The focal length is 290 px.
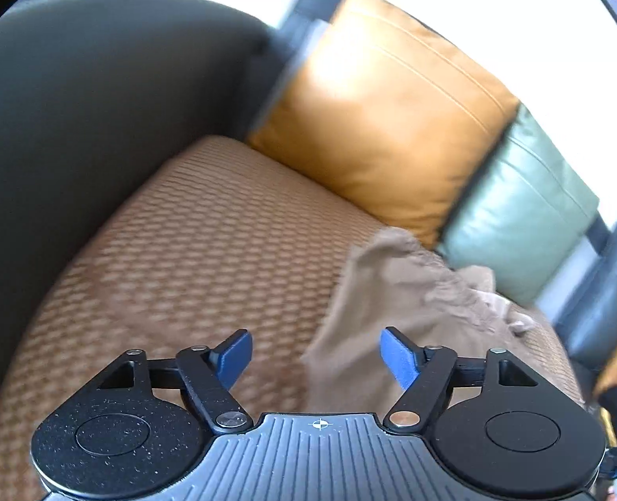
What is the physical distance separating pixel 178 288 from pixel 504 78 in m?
0.812

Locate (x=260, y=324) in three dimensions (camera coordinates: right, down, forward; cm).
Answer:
(-4.4, 6.7, 25.8)

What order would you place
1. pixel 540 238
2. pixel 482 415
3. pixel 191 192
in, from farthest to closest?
pixel 540 238, pixel 191 192, pixel 482 415

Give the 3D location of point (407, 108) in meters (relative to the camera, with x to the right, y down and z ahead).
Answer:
(0.171, -0.251, 0.452)

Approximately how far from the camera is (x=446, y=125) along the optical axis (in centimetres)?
44.1

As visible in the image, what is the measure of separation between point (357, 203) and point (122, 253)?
0.416 meters

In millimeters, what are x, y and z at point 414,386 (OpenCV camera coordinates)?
(29, 37, 70)

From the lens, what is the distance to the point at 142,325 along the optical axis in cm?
20.3

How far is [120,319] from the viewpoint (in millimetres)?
198

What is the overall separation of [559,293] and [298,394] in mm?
974

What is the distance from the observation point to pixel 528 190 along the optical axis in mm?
463

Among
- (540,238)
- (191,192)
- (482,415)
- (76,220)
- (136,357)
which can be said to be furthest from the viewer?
(540,238)

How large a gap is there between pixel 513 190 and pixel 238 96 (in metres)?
0.568

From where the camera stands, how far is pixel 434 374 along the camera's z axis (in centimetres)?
7.5

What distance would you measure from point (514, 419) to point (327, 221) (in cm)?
40.8

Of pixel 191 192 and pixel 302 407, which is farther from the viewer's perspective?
pixel 191 192

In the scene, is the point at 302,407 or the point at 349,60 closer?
the point at 302,407

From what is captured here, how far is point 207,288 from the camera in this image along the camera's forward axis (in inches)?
10.17

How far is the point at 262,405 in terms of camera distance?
0.668ft

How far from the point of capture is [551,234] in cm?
48.9

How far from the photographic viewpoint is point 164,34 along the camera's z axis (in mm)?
225

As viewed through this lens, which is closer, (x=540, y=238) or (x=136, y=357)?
(x=136, y=357)

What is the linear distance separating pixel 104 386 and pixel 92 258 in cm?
21.0
